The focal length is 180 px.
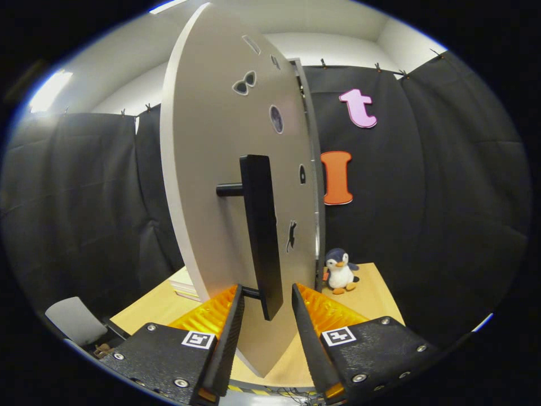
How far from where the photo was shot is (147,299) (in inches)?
22.84

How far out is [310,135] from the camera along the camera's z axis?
0.381 metres

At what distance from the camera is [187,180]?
4.28 inches

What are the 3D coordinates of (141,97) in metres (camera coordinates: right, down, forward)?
(-1.024, -1.004, 0.963)

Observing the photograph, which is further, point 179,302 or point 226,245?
point 179,302

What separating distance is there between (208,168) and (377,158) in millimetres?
869

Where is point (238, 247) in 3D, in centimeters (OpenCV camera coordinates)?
(-2.7, 4.4, 15.2)

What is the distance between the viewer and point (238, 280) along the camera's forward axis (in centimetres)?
14.7

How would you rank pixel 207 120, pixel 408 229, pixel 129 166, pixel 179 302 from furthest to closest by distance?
pixel 129 166 → pixel 408 229 → pixel 179 302 → pixel 207 120

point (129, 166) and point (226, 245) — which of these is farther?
point (129, 166)

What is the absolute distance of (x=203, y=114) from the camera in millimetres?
119

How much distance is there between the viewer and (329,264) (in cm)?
66.4

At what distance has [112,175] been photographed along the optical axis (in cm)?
84.5

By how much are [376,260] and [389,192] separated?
41.1 centimetres

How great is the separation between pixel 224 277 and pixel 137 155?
4.318 ft

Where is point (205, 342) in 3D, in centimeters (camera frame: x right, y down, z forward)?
(-2.9, 7.2, 5.6)

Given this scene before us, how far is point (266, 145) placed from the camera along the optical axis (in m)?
0.206

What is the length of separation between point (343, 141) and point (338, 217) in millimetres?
426

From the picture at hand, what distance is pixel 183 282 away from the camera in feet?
1.963

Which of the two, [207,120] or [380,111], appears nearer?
[207,120]

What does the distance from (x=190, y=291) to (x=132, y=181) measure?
910mm

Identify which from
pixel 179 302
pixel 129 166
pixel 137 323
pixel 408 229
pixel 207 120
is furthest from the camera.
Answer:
pixel 129 166

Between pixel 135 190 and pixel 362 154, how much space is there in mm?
1358
